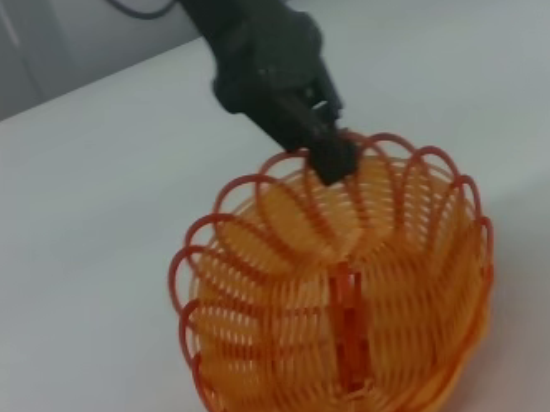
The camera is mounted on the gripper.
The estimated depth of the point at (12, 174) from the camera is 0.76 m.
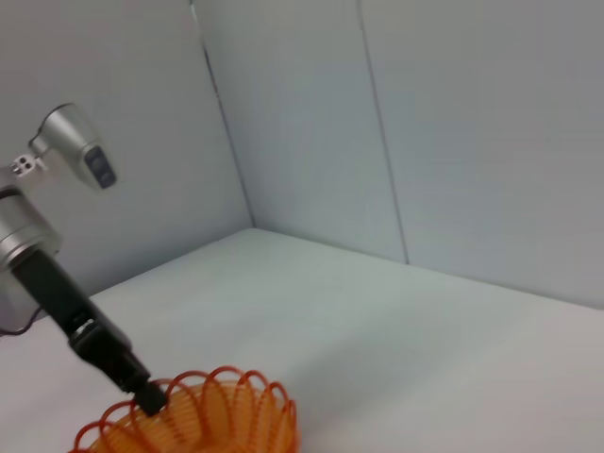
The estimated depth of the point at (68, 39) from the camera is 0.83 m.
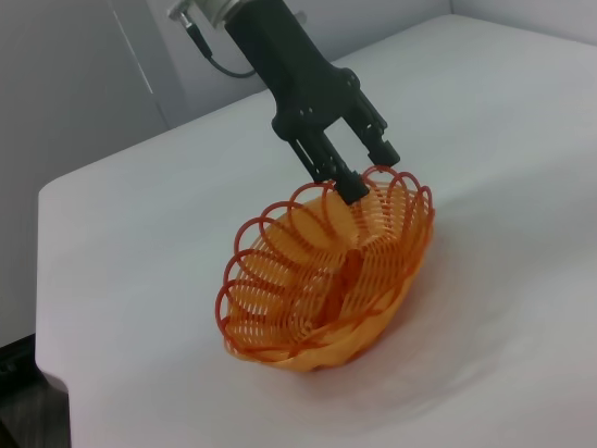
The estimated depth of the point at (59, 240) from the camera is 0.69 m.
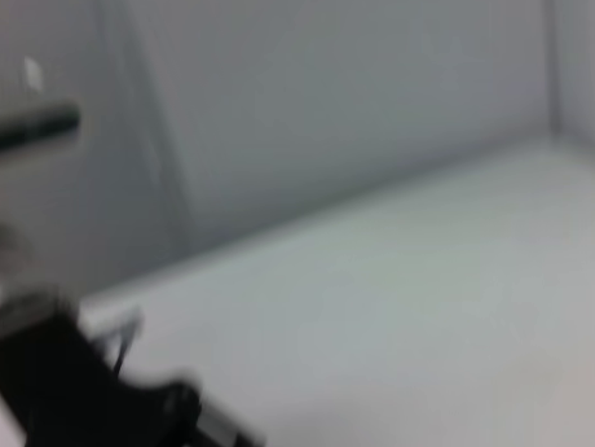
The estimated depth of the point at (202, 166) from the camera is 0.77 m.
